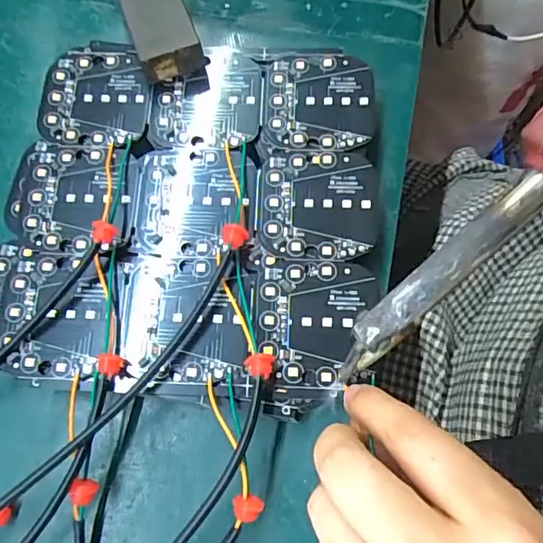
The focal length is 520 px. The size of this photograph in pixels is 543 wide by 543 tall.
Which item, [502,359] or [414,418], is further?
[502,359]

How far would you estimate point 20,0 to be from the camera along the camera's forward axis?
0.294m

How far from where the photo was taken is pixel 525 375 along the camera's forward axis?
266 millimetres

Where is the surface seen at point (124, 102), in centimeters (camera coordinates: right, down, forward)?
(-7.1, -8.2, 25.3)

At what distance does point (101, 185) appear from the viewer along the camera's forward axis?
0.239 meters

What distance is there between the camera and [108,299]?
8.76 inches

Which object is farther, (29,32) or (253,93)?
(29,32)

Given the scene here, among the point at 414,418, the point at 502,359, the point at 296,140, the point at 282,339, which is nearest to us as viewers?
the point at 414,418

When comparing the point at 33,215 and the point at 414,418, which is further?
the point at 33,215

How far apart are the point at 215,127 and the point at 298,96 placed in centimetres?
4.3

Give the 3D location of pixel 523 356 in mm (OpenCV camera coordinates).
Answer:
(133, 45, 275)

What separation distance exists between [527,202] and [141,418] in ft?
0.573

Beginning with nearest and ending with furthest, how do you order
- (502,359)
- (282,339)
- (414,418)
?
(414,418)
(282,339)
(502,359)

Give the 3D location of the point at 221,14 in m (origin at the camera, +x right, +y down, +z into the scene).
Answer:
(-0.028, -0.142, 0.288)

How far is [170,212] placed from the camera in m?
0.234

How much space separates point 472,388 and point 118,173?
0.223 meters

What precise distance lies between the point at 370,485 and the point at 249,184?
0.461 feet

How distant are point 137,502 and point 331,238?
13.8 cm

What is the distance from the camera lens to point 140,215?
234 millimetres

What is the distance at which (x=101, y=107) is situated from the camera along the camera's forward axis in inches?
9.90

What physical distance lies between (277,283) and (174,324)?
1.85 inches

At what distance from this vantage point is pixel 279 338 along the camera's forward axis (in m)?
0.216

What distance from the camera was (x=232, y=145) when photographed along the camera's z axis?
0.801 ft
